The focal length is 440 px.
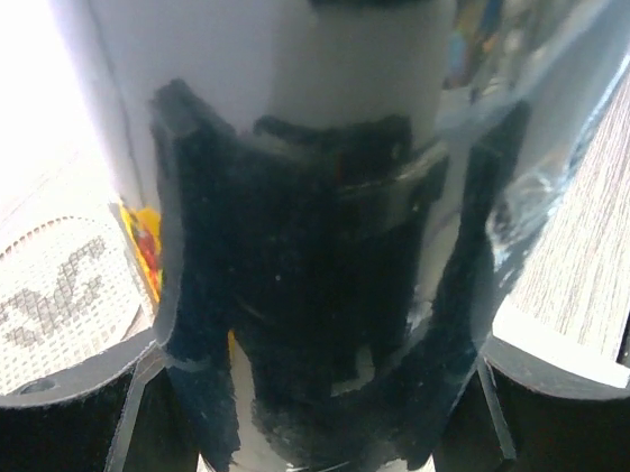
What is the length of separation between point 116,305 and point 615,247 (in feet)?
1.441

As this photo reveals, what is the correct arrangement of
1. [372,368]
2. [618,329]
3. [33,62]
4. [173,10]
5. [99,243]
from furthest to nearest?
[33,62], [99,243], [618,329], [372,368], [173,10]

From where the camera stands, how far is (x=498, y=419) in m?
0.073

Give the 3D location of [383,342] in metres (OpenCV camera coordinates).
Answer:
(0.010, 0.016, 0.064)

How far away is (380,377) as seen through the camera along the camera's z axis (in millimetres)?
69

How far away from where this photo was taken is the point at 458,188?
52 mm

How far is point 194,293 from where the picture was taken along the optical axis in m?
0.063

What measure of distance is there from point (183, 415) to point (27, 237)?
20.35 inches

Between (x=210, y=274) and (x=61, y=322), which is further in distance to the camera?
(x=61, y=322)

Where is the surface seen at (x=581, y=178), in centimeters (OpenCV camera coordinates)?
(23.8, -5.1, 38.7)

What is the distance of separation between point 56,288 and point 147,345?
42.4cm

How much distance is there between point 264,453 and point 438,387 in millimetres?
35

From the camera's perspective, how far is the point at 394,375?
6.9 centimetres

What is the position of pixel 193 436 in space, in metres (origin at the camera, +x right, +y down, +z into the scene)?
(-0.031, 0.051, 0.110)

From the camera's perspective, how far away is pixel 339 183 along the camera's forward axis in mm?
50

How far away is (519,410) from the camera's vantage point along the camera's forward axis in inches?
2.58

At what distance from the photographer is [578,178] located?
0.387 meters

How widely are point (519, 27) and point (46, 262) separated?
542mm

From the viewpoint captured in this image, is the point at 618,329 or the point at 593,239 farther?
the point at 593,239

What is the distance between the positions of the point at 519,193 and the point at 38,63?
724mm

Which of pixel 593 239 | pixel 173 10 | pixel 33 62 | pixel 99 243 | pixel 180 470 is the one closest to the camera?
pixel 173 10

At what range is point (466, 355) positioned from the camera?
0.076 meters
